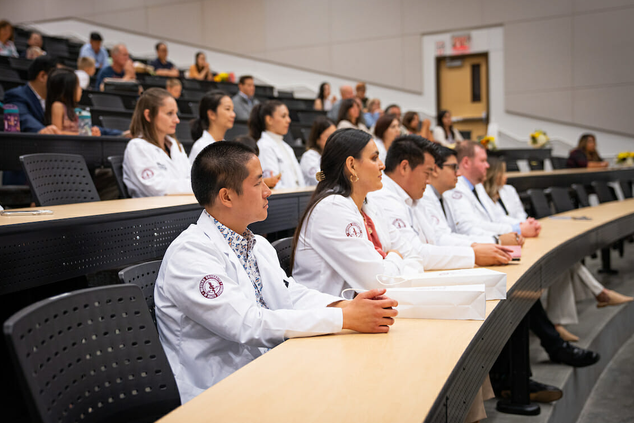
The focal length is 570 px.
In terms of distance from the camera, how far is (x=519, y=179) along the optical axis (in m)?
5.74

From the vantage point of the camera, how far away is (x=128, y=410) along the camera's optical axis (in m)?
1.14

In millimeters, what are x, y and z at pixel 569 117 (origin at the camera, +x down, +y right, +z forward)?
(-1533, 4133, 9351)

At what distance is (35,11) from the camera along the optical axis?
1288 centimetres

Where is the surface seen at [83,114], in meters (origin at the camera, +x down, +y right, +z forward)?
(-0.63, -1.51, 3.67)

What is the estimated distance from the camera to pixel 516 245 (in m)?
2.82

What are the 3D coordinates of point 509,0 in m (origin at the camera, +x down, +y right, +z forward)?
(-3.49, 3.19, 9.46)

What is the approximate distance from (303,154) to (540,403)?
2.85 meters

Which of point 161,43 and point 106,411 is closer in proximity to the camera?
point 106,411

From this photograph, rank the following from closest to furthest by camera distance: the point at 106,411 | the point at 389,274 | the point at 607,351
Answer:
the point at 106,411 → the point at 389,274 → the point at 607,351

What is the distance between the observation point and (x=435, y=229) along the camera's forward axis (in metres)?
3.00

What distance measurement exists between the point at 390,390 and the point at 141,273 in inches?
29.6

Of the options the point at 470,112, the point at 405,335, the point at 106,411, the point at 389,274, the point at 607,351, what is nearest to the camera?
the point at 106,411

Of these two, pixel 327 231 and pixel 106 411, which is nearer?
pixel 106 411

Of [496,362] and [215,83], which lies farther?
[215,83]

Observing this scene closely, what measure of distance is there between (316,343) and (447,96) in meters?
9.42

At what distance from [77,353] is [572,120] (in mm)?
9630

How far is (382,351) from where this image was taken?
1.33 meters

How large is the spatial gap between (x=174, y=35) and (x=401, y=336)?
38.1 feet

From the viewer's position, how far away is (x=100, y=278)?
269 cm

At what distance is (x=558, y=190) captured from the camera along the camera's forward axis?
512cm

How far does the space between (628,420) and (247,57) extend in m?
9.99

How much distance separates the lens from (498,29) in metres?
9.63
